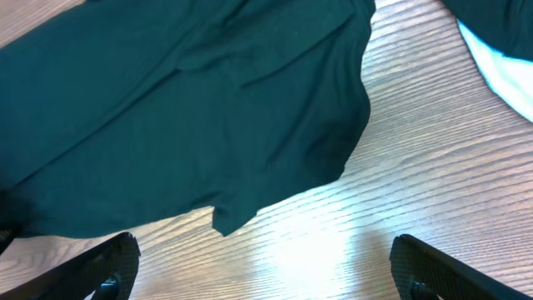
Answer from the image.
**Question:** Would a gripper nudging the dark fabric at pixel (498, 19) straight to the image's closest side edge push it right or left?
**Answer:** Right.

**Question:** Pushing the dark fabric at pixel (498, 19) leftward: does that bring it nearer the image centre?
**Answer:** Yes.

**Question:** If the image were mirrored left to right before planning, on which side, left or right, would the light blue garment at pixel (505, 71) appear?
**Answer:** Left.

